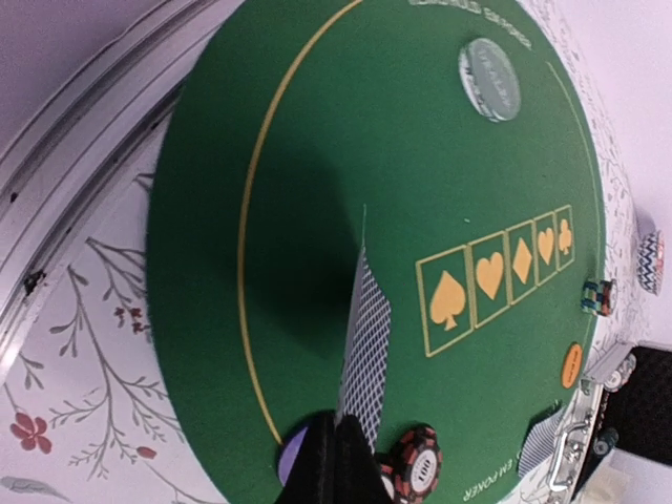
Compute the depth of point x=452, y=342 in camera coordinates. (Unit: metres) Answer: 0.200 metres
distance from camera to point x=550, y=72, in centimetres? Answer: 28.0 centimetres
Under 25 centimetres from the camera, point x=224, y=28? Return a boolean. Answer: true
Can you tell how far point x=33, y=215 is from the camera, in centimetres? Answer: 9.6 centimetres
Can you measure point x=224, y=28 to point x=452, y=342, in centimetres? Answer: 20.2 centimetres
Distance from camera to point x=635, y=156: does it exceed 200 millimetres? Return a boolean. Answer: true
